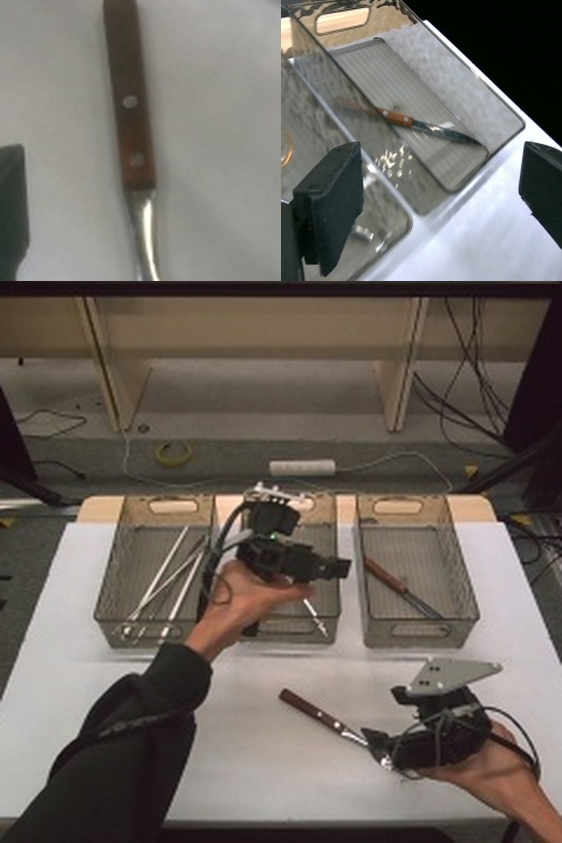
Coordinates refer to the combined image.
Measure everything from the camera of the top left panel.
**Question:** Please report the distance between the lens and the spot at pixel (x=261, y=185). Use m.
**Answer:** roughly 0.191 meters

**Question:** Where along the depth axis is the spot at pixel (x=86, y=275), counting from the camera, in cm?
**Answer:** roughly 17.8 centimeters

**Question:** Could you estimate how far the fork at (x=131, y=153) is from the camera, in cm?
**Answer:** roughly 19.4 centimeters

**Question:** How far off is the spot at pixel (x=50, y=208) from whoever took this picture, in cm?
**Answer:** roughly 19.1 centimeters

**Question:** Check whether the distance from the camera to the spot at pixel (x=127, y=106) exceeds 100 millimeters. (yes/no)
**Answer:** yes

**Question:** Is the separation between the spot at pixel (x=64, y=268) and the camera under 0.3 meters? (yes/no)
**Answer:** yes

